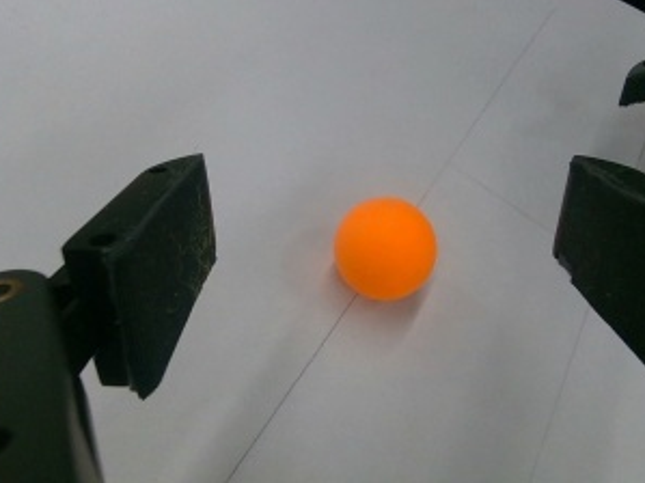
| the ball at <385, 249> camera depth | 167 mm |
| the ball at <385, 249> width across | 39 mm |
